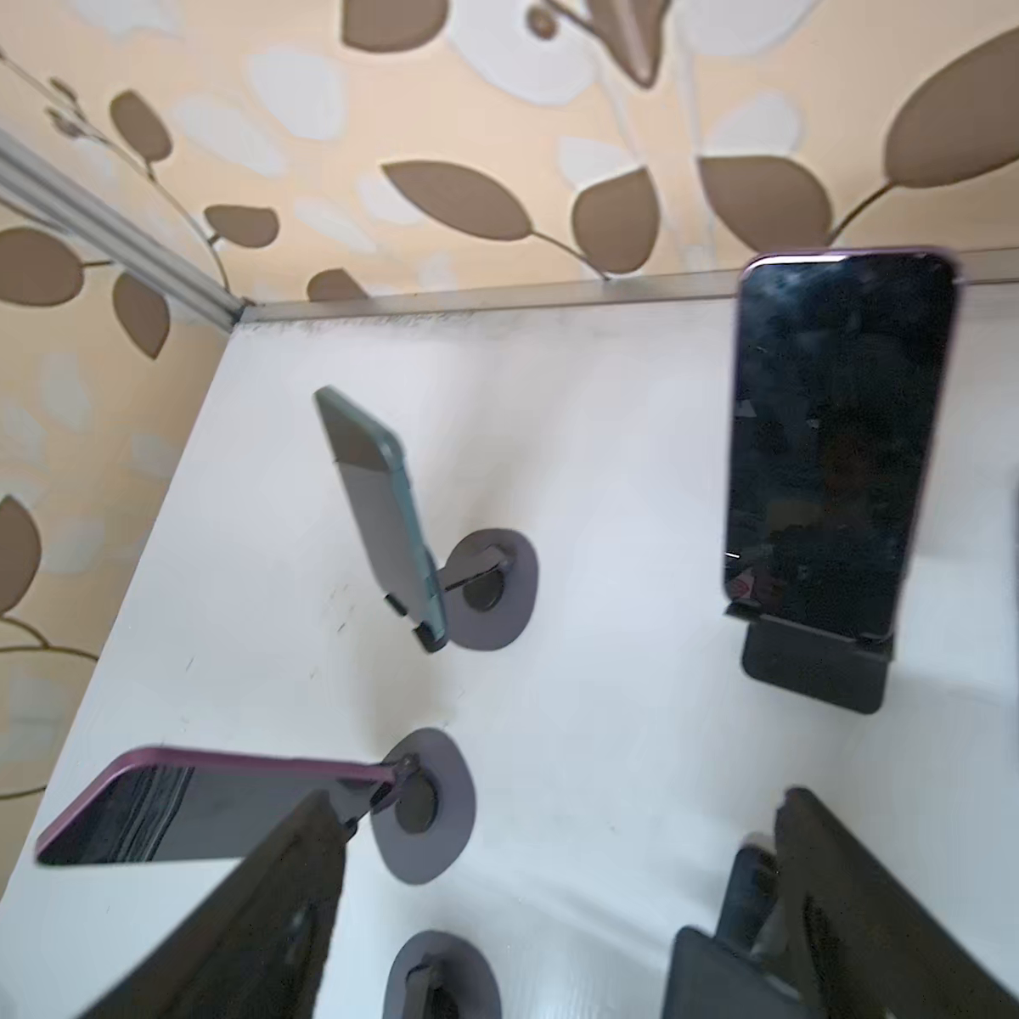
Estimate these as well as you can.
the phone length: 14.4 cm.
